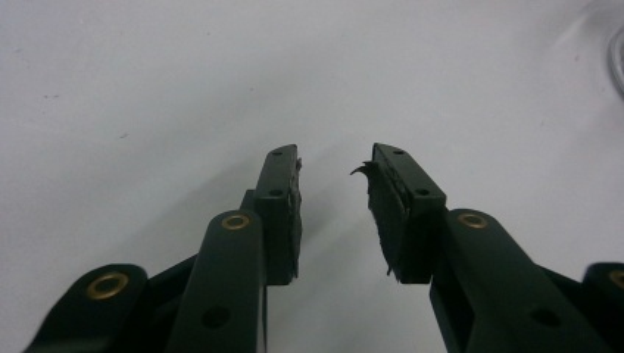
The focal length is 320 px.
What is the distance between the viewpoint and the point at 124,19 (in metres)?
0.140

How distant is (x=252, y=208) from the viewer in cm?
8.3

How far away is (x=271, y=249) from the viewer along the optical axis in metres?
0.077

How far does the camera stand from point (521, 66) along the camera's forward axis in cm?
17.4

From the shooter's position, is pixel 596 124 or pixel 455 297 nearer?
pixel 455 297

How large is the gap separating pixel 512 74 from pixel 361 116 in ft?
0.308

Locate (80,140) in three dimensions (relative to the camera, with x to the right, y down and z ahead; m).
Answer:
(-0.089, -0.014, 0.122)

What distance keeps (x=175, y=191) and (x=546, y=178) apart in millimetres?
170

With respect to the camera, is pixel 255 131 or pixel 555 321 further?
pixel 255 131

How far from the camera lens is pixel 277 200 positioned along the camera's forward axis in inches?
3.06

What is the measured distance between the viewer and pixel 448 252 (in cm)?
7.0

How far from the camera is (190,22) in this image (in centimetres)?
14.5

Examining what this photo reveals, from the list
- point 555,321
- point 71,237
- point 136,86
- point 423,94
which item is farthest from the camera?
point 423,94

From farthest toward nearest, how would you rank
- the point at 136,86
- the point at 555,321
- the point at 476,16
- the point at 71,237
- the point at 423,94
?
the point at 476,16 → the point at 423,94 → the point at 136,86 → the point at 71,237 → the point at 555,321

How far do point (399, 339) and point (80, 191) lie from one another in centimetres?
13.1

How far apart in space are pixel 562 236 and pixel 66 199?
0.684 feet

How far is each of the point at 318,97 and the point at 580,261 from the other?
14.1 centimetres

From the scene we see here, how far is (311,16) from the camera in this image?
158mm

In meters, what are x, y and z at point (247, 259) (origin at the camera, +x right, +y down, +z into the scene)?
(-0.012, 0.016, 0.062)

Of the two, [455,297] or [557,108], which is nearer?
[455,297]

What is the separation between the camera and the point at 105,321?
49 mm

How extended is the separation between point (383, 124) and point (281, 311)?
0.298 feet

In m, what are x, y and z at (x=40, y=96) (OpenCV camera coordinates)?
(-0.106, -0.032, 0.124)
